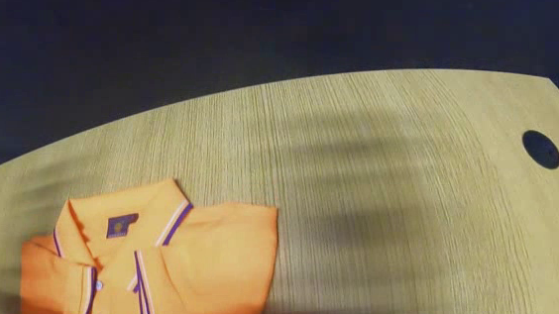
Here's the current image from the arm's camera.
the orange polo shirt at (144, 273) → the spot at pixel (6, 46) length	12 in
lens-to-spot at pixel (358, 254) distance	9 in
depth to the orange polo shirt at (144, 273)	9 in
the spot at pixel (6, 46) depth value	9 in
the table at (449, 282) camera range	8 in
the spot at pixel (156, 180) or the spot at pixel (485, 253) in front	The spot at pixel (485, 253)
